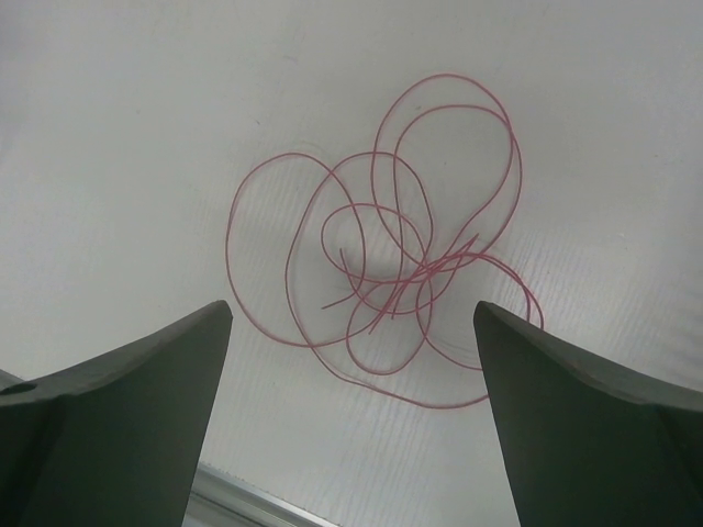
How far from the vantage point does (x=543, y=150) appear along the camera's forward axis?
0.236m

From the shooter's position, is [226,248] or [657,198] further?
[226,248]

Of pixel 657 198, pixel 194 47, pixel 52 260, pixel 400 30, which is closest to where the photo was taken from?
pixel 657 198

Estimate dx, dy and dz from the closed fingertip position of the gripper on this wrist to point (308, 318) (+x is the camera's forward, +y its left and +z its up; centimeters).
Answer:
(11.5, 2.6, -1.3)

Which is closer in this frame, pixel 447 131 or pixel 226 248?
pixel 447 131

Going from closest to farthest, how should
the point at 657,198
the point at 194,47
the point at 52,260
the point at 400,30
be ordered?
1. the point at 657,198
2. the point at 400,30
3. the point at 194,47
4. the point at 52,260

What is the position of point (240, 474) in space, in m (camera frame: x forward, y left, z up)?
(0.278, 0.074, -0.134)

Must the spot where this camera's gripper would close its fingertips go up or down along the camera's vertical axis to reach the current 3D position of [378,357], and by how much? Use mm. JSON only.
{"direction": "down", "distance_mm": 35}

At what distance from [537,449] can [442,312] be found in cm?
15.0

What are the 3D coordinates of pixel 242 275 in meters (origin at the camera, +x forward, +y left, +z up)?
(0.272, 0.070, -0.004)

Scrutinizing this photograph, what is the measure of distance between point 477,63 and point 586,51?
0.188ft

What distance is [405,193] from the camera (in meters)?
0.251

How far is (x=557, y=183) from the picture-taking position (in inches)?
9.26

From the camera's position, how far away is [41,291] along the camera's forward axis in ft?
0.994

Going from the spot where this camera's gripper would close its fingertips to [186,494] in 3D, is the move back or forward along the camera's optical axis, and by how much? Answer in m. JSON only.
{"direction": "back", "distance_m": 0.035}

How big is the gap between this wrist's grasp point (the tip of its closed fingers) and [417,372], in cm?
11.9

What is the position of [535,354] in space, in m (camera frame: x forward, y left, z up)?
(0.101, -0.043, -0.020)

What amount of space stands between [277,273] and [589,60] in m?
0.214

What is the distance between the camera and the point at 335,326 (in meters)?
0.261

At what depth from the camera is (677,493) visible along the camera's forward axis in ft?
0.198

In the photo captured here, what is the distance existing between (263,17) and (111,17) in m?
0.109

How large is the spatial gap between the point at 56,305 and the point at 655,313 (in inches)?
14.94

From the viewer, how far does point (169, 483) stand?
0.338ft

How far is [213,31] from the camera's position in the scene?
272 millimetres

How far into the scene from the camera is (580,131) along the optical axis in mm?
232

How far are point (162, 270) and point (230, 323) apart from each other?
0.153 metres

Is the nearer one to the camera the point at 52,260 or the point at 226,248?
the point at 226,248
